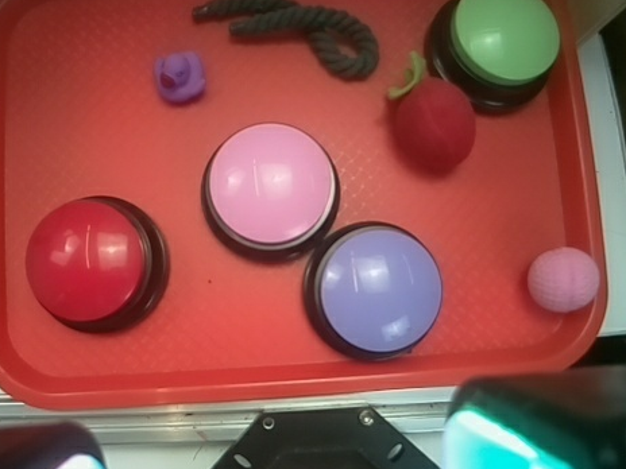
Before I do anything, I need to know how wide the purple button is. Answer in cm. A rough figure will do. 8 cm.
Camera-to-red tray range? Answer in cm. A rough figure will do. 29 cm.
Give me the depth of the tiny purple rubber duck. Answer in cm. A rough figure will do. 28 cm.
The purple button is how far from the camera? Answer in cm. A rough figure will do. 26 cm.
